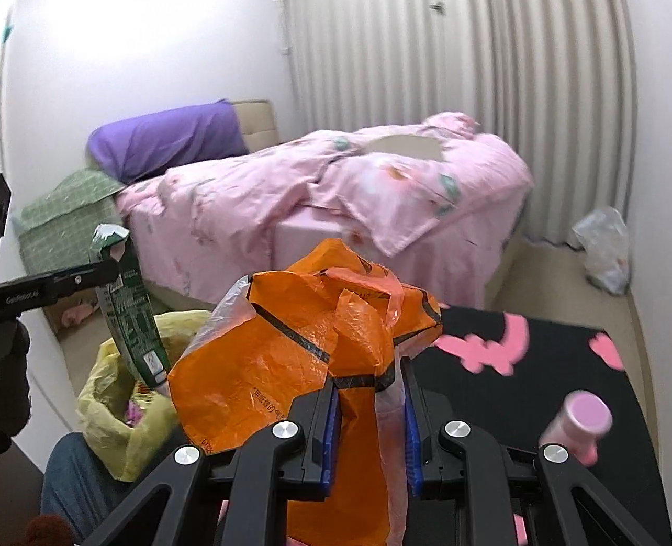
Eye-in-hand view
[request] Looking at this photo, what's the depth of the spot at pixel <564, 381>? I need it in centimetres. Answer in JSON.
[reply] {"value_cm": 31.6}
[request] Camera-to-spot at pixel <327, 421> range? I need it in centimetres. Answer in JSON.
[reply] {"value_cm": 8.5}
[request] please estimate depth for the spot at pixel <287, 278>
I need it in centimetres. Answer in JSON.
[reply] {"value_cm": 15.1}
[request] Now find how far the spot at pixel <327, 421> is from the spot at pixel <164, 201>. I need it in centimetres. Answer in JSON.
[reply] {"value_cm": 120.0}
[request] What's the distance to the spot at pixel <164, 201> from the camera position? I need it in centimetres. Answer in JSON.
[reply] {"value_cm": 105.6}
